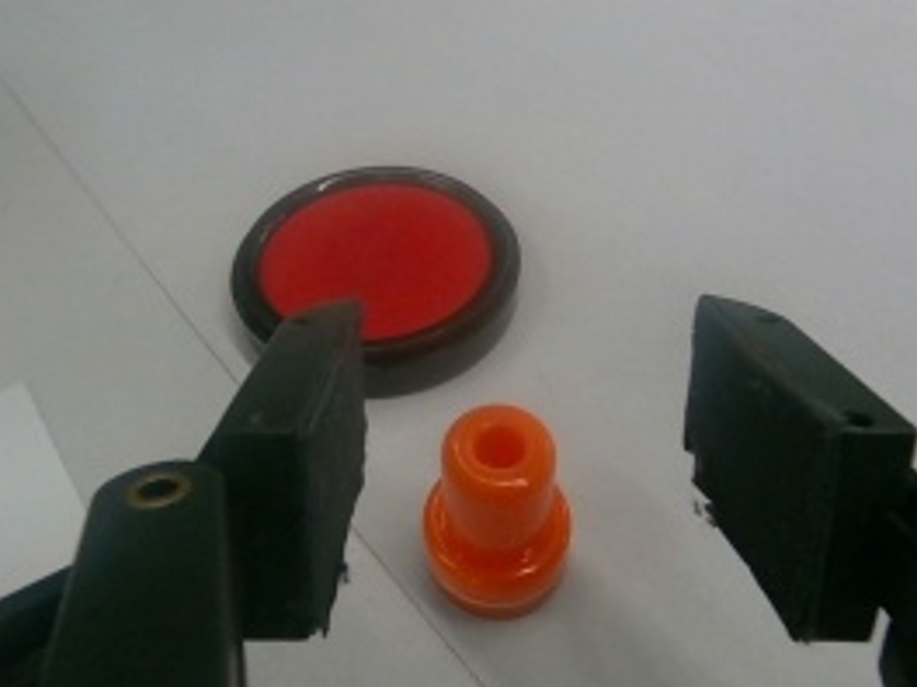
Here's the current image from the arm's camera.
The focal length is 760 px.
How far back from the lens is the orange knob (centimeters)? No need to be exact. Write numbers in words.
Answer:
Twelve centimetres
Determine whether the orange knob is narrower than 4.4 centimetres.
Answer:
Yes
